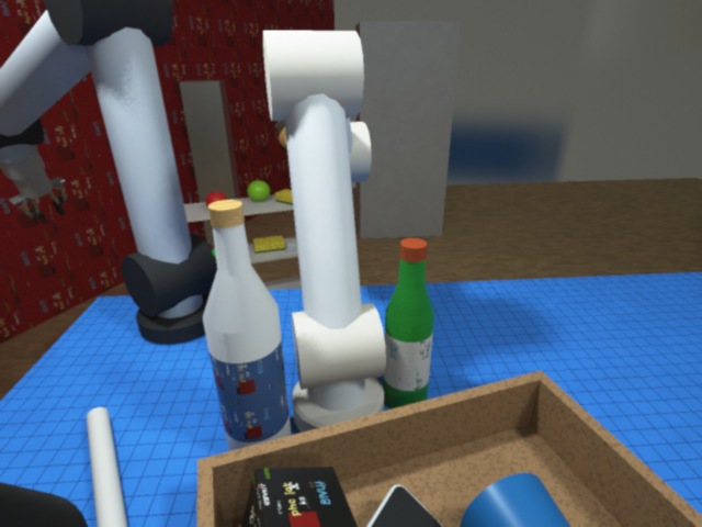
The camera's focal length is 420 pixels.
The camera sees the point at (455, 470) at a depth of 0.470m.
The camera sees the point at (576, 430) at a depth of 0.451m.
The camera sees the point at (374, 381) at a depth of 0.555m.
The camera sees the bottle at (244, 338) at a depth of 0.402m.
